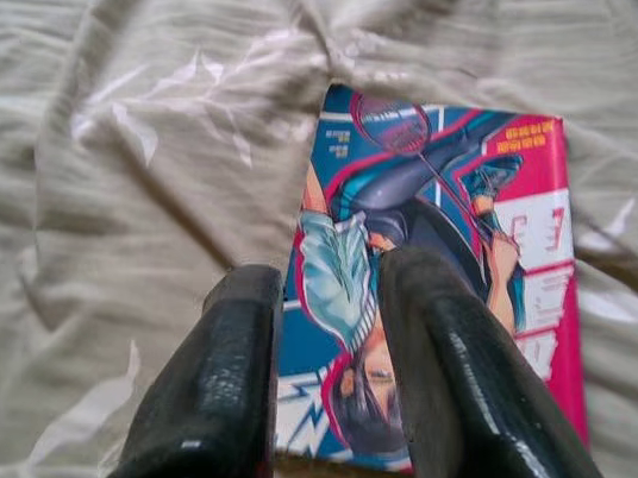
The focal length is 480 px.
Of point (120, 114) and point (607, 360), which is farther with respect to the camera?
point (120, 114)

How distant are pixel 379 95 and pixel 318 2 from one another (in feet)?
0.316

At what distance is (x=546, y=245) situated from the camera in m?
0.244

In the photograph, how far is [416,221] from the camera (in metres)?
0.251

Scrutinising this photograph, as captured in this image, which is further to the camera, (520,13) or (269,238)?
(520,13)

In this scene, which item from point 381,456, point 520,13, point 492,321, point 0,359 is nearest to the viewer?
point 492,321

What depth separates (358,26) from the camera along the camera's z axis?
1.082 ft

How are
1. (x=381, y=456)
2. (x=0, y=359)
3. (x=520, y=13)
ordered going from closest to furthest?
(x=381, y=456)
(x=0, y=359)
(x=520, y=13)

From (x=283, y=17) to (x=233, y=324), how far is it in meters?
0.320

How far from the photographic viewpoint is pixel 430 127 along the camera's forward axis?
28.1 centimetres

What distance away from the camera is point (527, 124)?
0.903 ft

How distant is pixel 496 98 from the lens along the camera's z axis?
0.310 metres

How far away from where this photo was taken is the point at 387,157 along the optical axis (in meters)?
0.271

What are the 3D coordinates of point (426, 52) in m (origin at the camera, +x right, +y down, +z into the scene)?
(0.074, -0.128, 0.327)

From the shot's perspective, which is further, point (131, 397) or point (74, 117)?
point (74, 117)

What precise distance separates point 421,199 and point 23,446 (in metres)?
0.233

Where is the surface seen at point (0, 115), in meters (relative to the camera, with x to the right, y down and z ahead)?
(-0.207, -0.080, 0.308)

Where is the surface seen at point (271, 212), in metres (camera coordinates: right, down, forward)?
(-0.027, -0.015, 0.269)

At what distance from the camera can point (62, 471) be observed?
0.217 meters

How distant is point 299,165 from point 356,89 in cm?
6.6

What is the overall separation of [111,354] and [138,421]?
197mm

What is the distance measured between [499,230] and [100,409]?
22.0 centimetres

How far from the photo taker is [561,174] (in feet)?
0.854
